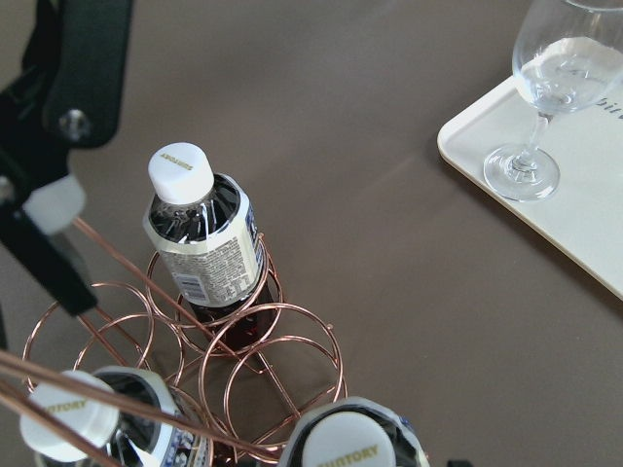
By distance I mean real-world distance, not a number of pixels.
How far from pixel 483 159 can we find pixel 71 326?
436mm

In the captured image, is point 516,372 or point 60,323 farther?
point 60,323

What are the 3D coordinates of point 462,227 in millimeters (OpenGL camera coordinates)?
(141, 5, -422)

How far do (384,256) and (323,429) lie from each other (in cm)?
28.2

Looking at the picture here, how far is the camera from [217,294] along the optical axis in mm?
282

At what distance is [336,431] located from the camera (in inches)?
5.77

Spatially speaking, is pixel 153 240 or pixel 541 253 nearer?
pixel 153 240

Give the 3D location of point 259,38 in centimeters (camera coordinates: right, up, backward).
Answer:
(-7.1, 25.9, -60.2)

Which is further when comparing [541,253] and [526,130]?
[526,130]

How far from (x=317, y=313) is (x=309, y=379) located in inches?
2.26

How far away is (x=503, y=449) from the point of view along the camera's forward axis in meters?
0.33

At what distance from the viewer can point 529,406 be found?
1.117ft

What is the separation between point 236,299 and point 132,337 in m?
0.17

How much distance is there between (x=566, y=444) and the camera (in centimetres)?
32.5

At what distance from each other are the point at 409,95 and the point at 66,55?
17.99 inches

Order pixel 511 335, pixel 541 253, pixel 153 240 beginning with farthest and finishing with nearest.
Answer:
pixel 541 253 > pixel 511 335 > pixel 153 240

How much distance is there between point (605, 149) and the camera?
440 millimetres

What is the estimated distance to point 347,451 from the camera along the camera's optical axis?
0.468ft

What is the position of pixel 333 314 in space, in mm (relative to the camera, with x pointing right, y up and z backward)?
(18, -73, -399)

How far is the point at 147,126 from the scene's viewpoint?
0.55 m

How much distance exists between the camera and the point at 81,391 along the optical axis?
0.15 metres

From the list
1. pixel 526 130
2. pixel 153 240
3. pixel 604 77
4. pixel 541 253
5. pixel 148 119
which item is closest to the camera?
pixel 153 240

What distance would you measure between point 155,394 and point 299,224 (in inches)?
10.35
